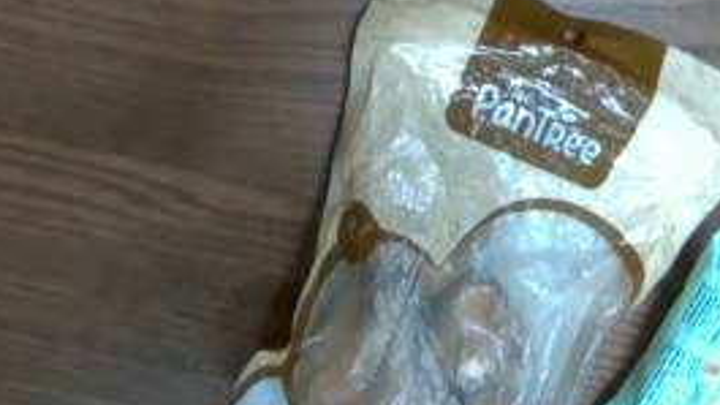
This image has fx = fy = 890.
Input: Looking at this photo, what's the depth of the spot at (702, 254)?
1) 51 centimeters
2) 33 centimeters
3) 80 centimeters
Output: 2
Input: Looking at this photo, what's the depth of the spot at (99, 156)?
1) 35 centimeters
2) 54 centimeters
Output: 1
Input: Looking at this photo, what's the depth of the spot at (626, 42)?
1) 67 centimeters
2) 274 centimeters
3) 135 centimeters
4) 33 centimeters
Output: 4
